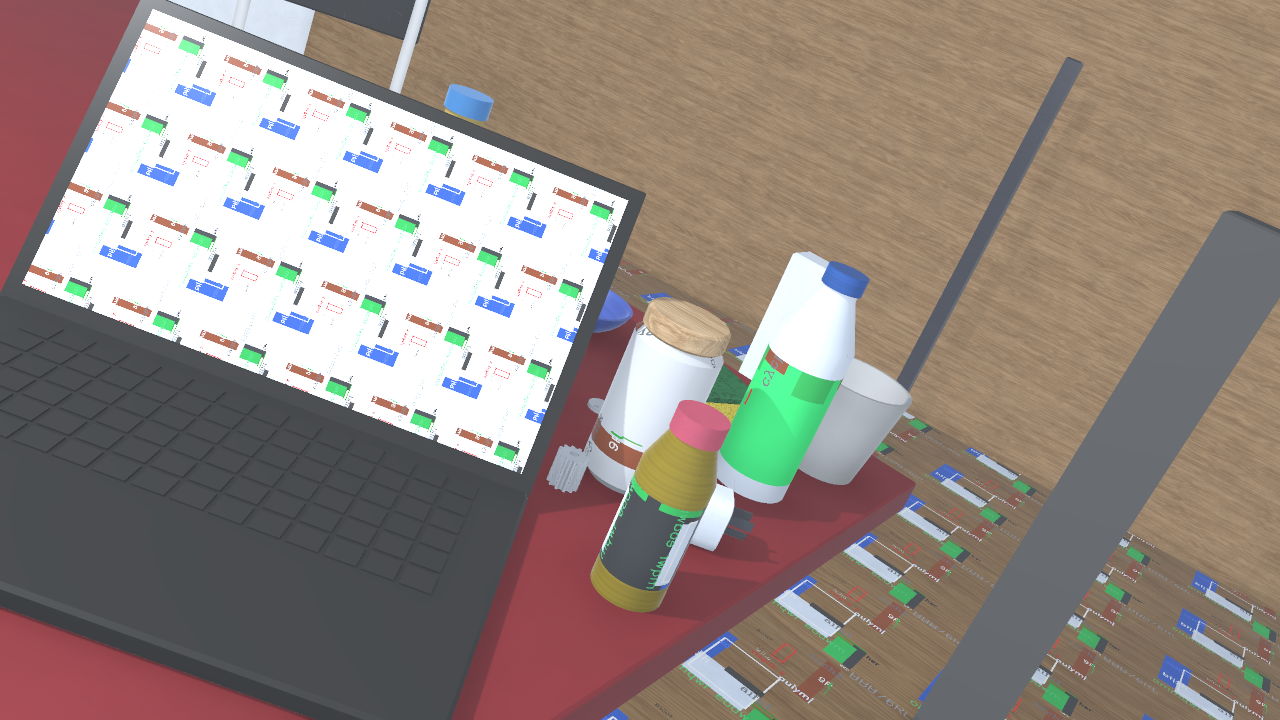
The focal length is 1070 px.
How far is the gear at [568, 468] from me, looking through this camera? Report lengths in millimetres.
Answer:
667 mm.
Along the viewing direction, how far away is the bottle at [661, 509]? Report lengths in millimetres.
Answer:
560 mm.
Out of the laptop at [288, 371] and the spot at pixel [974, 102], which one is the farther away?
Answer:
The spot at pixel [974, 102] is the more distant one.
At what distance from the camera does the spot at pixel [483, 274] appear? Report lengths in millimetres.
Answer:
Maybe 640 mm.
